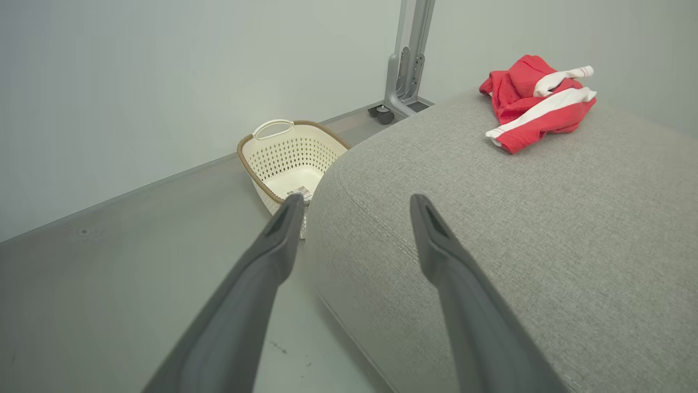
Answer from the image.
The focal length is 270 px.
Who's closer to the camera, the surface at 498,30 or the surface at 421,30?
The surface at 498,30
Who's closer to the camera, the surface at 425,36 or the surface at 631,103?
The surface at 631,103
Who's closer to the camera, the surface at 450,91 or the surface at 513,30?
The surface at 513,30
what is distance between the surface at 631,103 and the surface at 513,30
33.1 cm
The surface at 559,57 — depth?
64.7 cm
